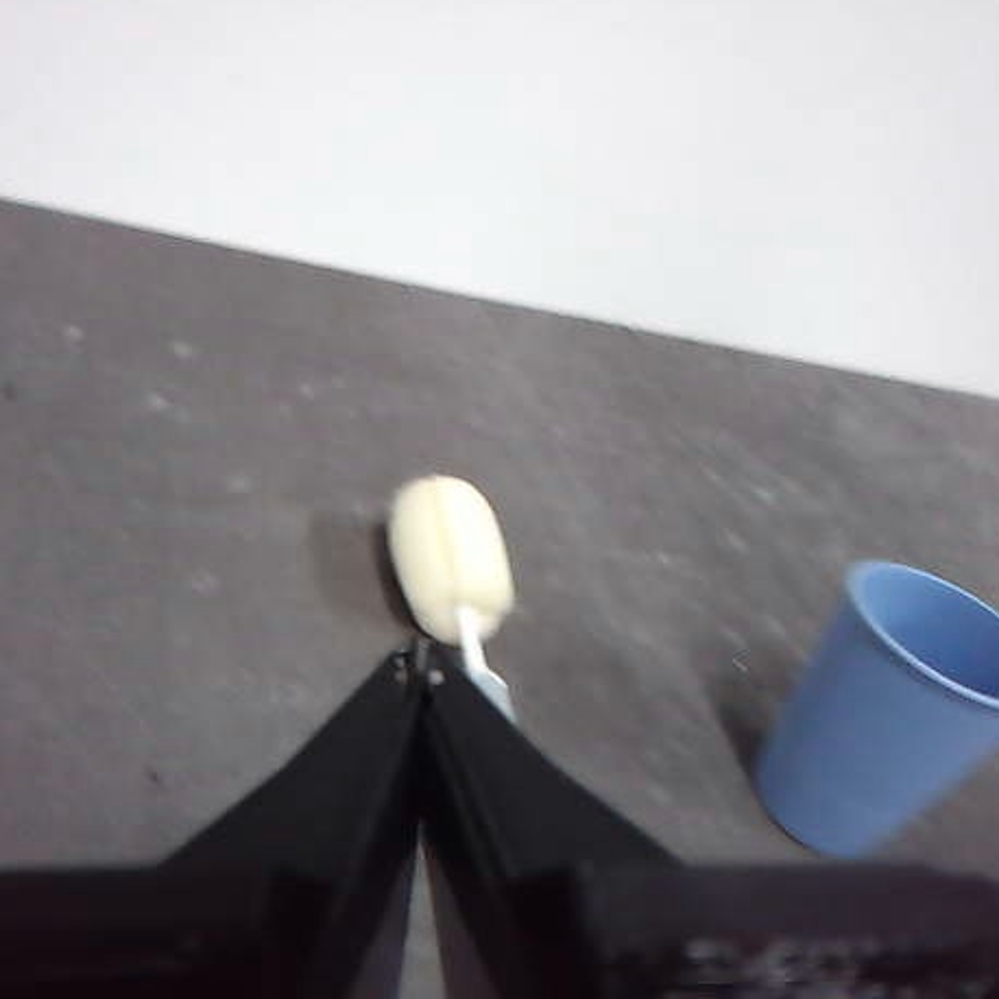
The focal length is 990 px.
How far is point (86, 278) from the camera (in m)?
0.659
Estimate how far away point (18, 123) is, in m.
0.695
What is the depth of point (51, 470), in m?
0.476
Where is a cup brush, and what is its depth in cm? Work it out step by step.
Pixel: (452, 561)
Edge pixels: (410, 613), (513, 587)
Apparent size = √((513 - 410)² + (613 - 587)²) = 106 px
Physical size ≈ 4.9 cm
Distance from the camera = focal length × physical size / apparent size = 990 × 4.9 / 106 = 45.8 cm
